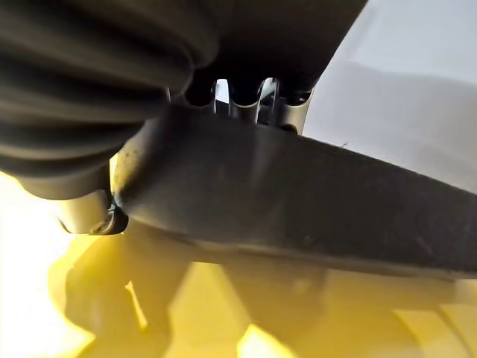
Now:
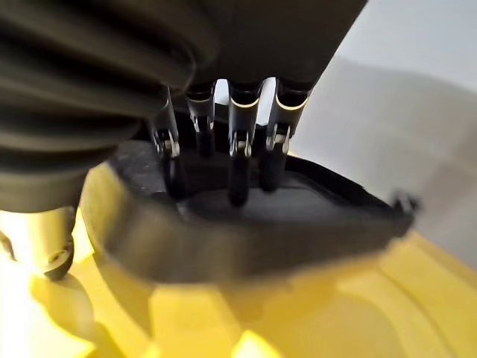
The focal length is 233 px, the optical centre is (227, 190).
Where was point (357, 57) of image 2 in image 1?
[388, 62]
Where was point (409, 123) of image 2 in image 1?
[448, 132]
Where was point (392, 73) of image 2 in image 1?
[428, 79]
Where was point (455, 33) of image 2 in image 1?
out of view
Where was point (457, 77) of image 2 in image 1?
out of view
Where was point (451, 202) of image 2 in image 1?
out of view
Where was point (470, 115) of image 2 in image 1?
out of view
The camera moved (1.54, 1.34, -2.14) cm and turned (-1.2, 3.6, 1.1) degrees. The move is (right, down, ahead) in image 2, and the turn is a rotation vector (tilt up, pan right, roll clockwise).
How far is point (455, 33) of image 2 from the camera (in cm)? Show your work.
Match in image 1: out of view, so can't triangulate
Estimated depth ≈ 48.4 cm
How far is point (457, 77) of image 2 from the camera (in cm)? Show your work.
Match in image 1: out of view, so can't triangulate
Estimated depth ≈ 48.6 cm
